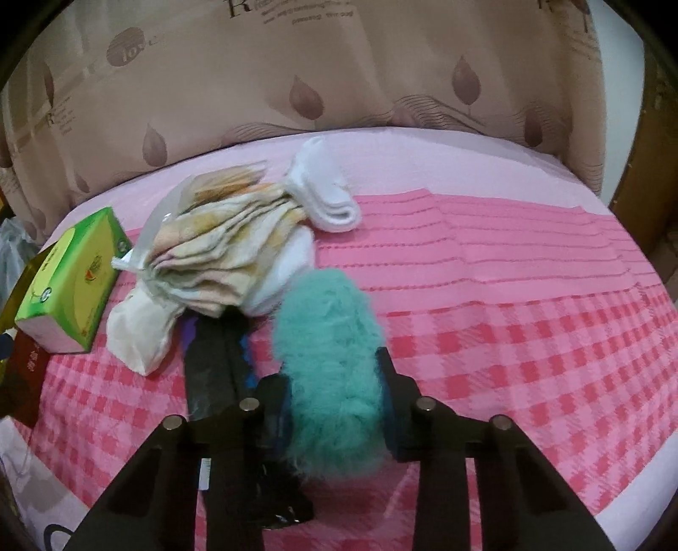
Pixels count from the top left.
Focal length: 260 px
Give me the depth of the spot at (x=288, y=226). Give it in millimeters.
131
How far back from the lens is the spot at (x=446, y=342)? Give it in millimeters.
135
I want to know how far the spot at (x=543, y=411) is from the camera. Give it in millimeters.
97
